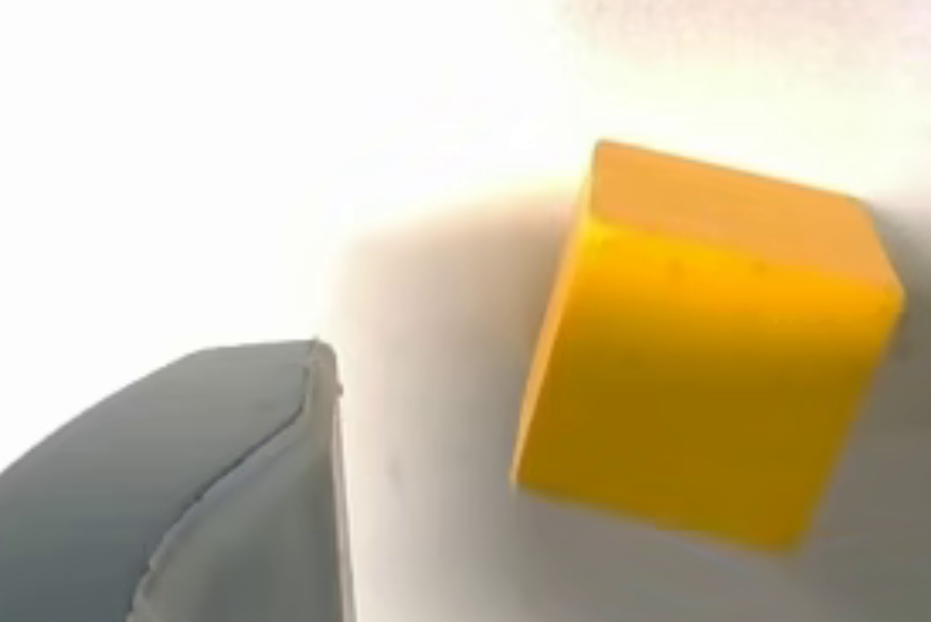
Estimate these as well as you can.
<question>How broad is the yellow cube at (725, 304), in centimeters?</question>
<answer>4.0 centimeters.</answer>
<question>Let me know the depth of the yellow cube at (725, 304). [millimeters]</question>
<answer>163 millimeters.</answer>
